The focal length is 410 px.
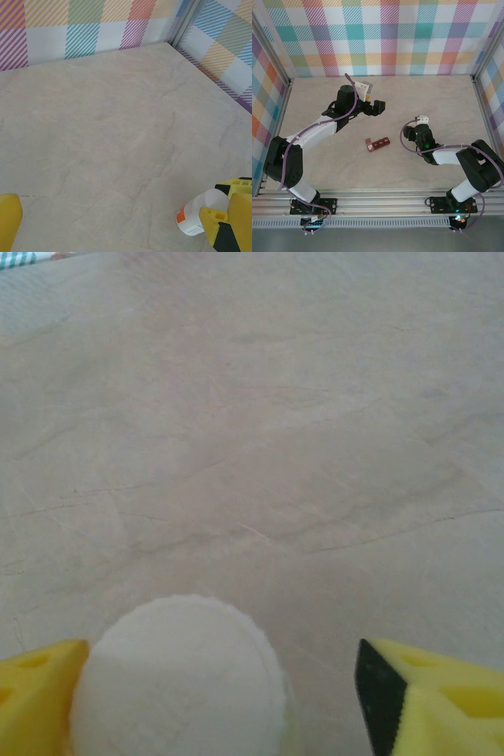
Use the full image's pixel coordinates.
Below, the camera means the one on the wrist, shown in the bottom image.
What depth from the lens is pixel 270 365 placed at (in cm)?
25.6

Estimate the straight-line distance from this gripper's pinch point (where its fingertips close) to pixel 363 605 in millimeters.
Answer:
86

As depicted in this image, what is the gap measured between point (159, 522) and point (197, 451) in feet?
0.156

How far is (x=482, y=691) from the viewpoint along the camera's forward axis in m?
0.072

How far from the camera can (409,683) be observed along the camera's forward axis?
72 mm

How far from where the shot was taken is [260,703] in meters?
0.070

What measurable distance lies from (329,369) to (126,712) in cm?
22.1

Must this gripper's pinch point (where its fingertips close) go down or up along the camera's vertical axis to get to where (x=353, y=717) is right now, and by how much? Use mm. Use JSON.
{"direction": "down", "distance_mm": 37}

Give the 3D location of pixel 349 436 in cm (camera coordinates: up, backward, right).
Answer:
(3.5, -21.5, 5.0)

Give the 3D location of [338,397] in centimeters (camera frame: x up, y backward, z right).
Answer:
(5.9, -23.2, 4.8)

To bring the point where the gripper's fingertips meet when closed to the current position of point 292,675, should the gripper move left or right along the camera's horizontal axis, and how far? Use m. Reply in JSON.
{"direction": "right", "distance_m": 0.021}

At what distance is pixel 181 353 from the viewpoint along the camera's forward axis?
27.8cm

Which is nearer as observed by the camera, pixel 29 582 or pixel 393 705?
pixel 393 705

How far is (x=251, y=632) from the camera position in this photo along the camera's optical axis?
7.8 centimetres

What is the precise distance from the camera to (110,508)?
0.680 ft

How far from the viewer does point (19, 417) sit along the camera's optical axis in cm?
26.3

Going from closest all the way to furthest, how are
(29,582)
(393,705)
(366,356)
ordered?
(393,705), (29,582), (366,356)

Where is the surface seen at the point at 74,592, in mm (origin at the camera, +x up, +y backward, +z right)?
(-40, -182, -81)

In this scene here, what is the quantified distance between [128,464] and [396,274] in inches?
9.05

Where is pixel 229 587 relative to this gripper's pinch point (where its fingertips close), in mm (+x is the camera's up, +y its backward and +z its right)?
(0, -82, -4)

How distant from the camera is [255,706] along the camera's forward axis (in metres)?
0.070

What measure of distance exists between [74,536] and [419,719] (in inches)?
6.95

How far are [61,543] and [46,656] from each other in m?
0.133

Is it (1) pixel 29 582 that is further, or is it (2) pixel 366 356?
(2) pixel 366 356

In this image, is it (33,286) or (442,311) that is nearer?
(442,311)

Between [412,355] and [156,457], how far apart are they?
0.157 metres

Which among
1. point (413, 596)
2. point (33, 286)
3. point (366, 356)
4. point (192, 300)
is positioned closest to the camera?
point (413, 596)
